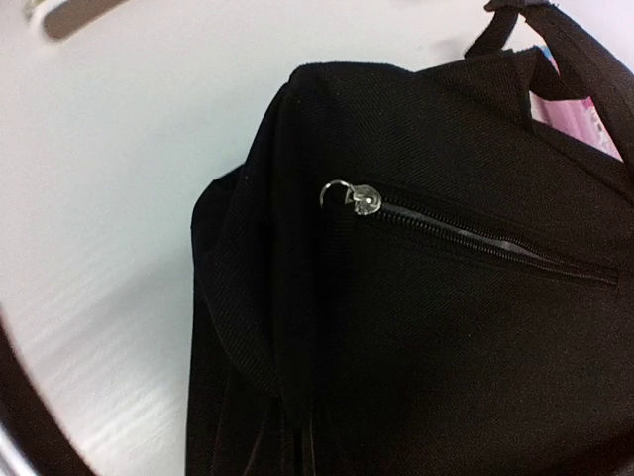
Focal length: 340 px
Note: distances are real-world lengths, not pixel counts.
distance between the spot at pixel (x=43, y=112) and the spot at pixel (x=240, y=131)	0.113 meters.
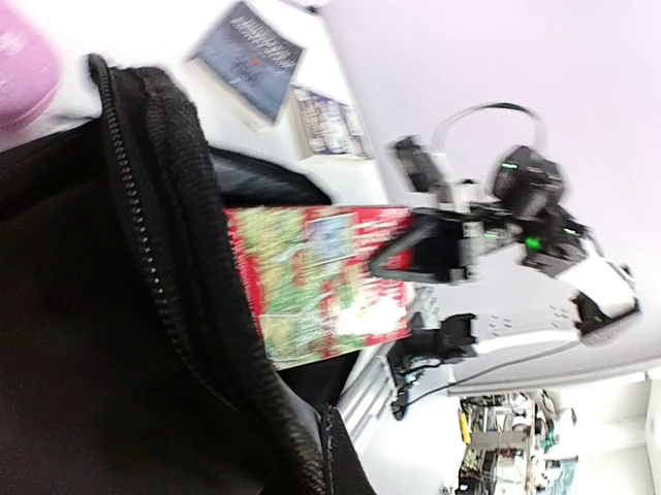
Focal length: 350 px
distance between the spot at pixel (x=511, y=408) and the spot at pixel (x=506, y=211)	3.410 meters.
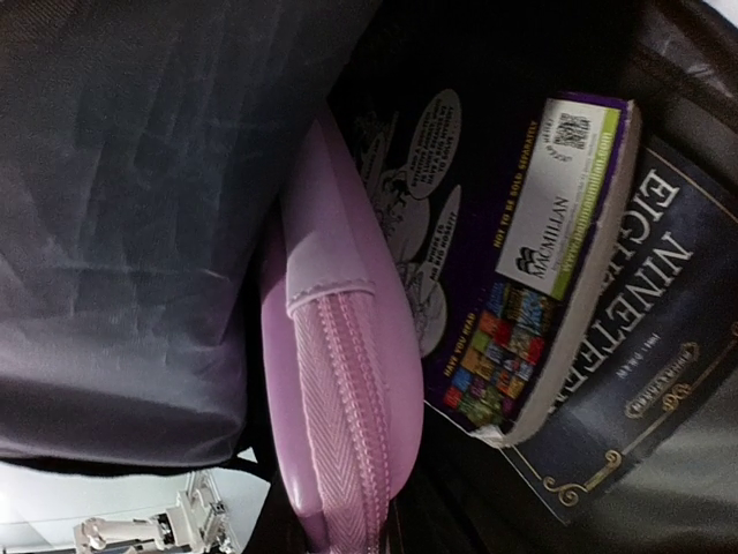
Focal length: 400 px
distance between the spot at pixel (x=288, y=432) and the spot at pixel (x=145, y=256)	0.053 meters.
